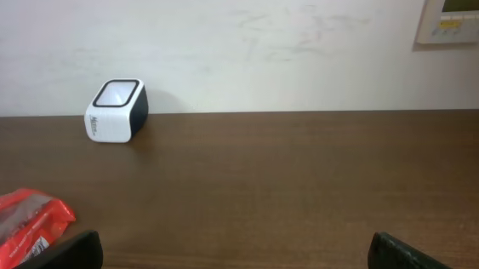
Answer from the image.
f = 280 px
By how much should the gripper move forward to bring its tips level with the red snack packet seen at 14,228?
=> 15.0 centimeters
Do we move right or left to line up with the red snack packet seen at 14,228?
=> left
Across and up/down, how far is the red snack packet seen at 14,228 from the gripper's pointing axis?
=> 23.2 centimeters left, 12.9 centimeters down
